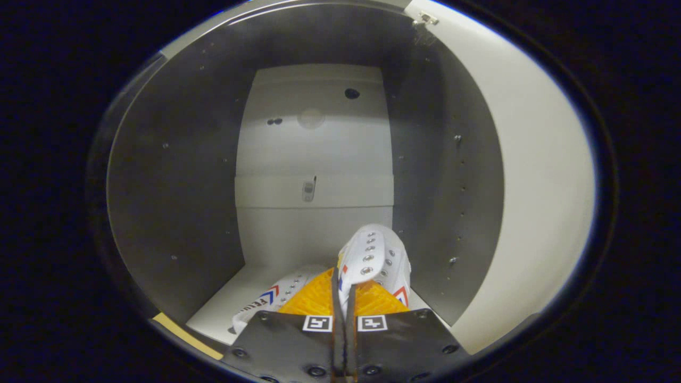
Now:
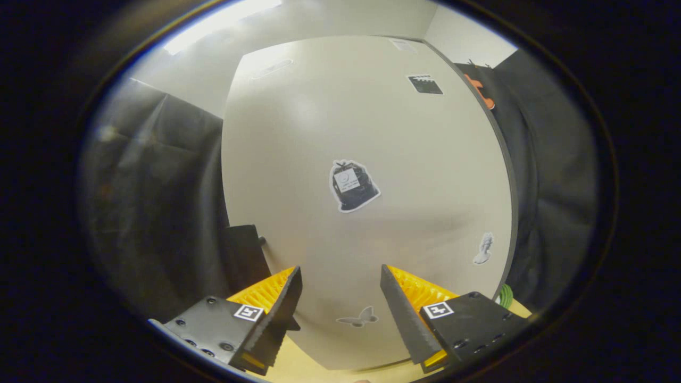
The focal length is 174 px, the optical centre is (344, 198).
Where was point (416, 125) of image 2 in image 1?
out of view
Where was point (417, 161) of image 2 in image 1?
out of view
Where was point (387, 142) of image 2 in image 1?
out of view
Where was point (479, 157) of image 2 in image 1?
out of view
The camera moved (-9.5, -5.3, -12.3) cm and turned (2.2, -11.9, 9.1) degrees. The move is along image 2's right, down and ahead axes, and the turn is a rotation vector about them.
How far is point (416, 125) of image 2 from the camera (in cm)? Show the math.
Match in image 1: out of view, so can't triangulate
Estimated depth ≈ 13.8 cm
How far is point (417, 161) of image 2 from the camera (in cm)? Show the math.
Match in image 1: out of view, so can't triangulate
Estimated depth ≈ 13.6 cm
